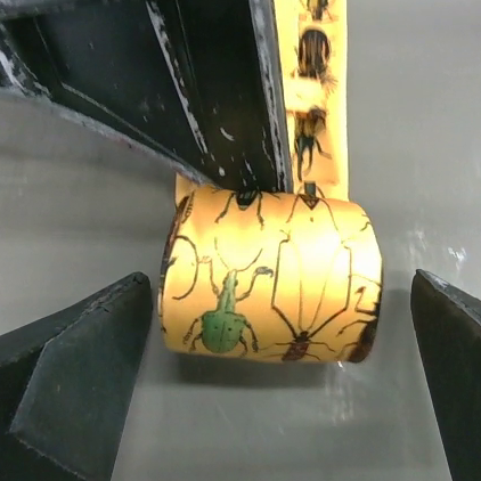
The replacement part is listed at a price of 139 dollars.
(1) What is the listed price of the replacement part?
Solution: 139 dollars
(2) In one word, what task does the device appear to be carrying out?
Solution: Grasping
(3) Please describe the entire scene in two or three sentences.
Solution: A golden-yellow cylinder decorated with drawings of insects, including a green beetle-like one, rests on a plain grey surface. A strip with a similar insect pattern extends behind it. Dark, scuffed gripper parts are visible above the cylinder and on both sides of it.
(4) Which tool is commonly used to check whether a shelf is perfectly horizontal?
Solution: A spirit level
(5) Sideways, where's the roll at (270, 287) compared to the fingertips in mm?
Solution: left: 2
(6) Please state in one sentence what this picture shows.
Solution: The picture shows a yellow-orange cylindrical object printed with insects, lying on a grey surface among dark gripper parts.
